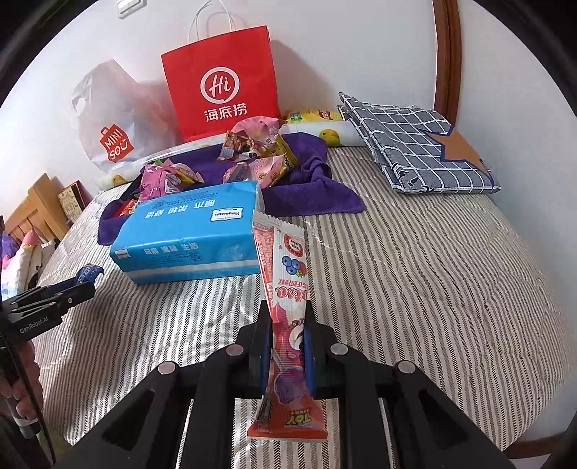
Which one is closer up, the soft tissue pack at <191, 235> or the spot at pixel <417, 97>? The soft tissue pack at <191, 235>
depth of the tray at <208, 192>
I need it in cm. Roughly 20.7 centimetres
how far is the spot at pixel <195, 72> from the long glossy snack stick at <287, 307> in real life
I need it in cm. Roughly 48.0 centimetres
